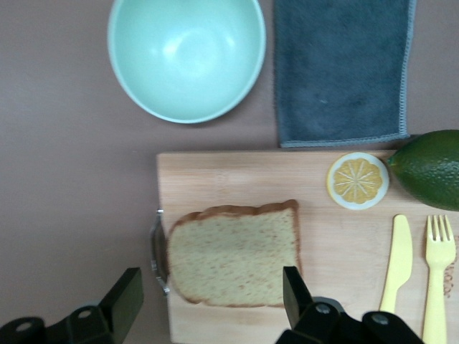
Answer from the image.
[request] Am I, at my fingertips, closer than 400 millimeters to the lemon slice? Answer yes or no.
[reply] yes
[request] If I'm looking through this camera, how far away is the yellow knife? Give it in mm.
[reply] about 286 millimeters
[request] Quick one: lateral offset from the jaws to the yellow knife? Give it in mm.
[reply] right 188 millimeters
